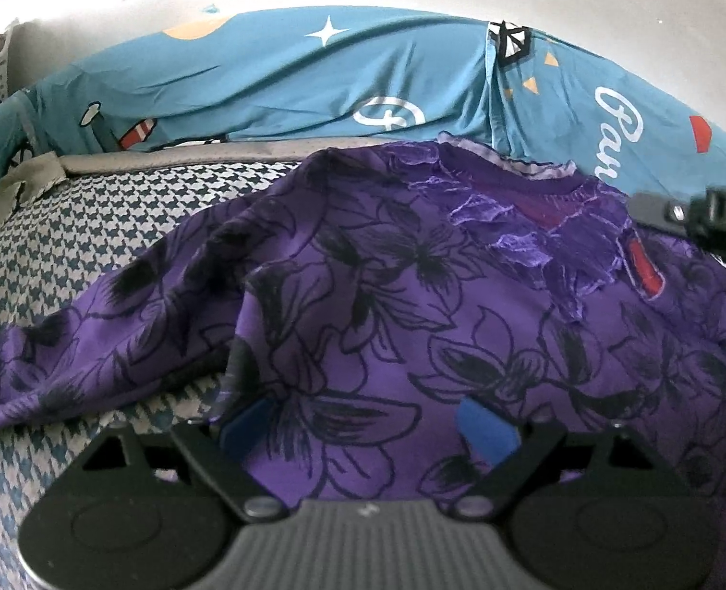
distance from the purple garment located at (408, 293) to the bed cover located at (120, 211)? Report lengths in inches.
11.3 inches
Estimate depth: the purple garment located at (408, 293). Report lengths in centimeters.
22.3 centimeters
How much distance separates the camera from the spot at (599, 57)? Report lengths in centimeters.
30.1 centimeters
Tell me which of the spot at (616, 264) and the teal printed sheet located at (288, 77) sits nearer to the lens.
the spot at (616, 264)
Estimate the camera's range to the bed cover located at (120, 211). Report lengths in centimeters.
29.4 centimeters
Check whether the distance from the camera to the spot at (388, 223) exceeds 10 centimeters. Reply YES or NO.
YES
